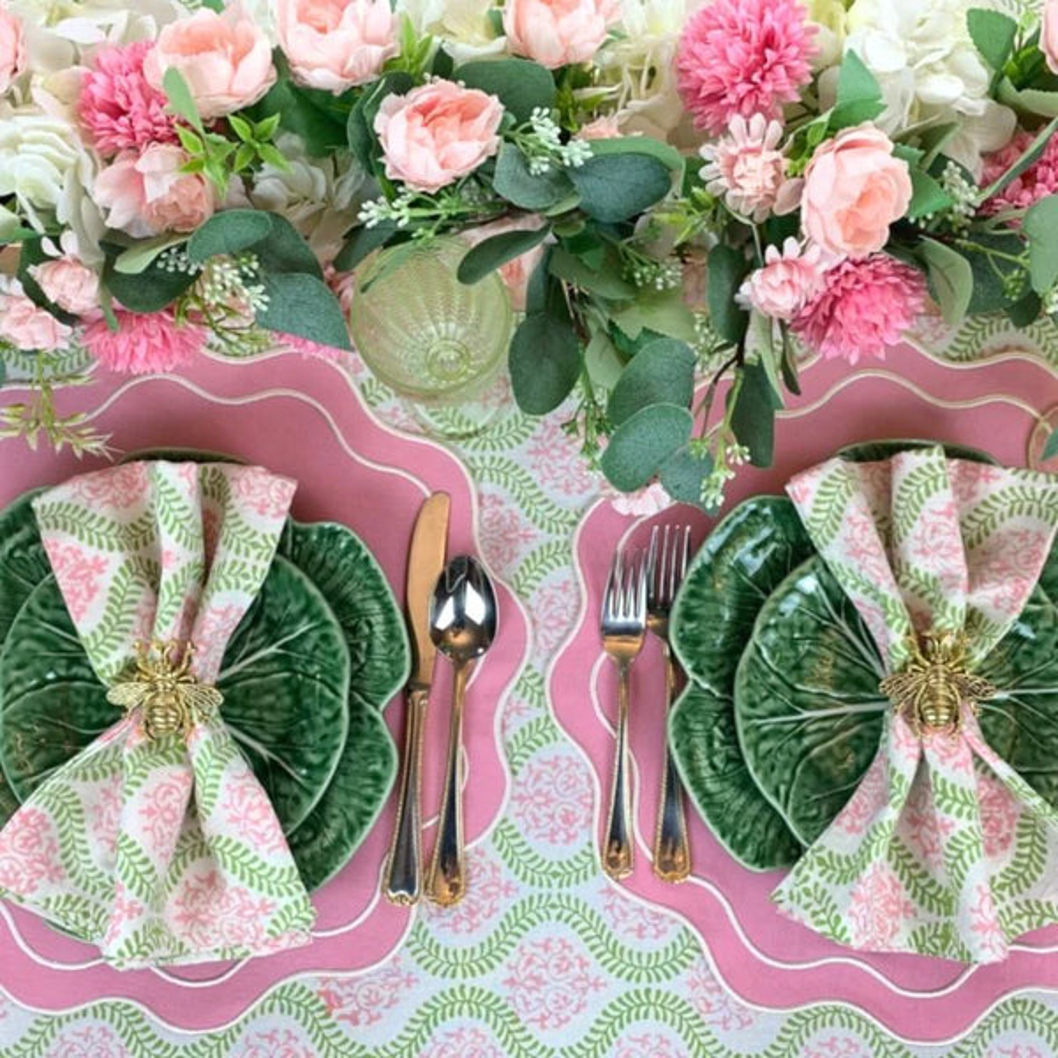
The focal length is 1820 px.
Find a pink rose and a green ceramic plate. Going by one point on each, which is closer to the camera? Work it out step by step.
Pink rose: pixel (854, 193), depth ≈ 86.1 cm
Green ceramic plate: pixel (715, 665), depth ≈ 107.5 cm
Depths: 86.1 < 107.5
Closer: pink rose
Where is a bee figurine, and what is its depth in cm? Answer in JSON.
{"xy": [164, 690], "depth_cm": 104.1}
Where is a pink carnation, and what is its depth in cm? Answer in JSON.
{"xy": [863, 307], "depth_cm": 91.9}
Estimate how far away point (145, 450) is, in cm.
110.8
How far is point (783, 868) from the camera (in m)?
1.075
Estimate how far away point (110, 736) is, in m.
1.044
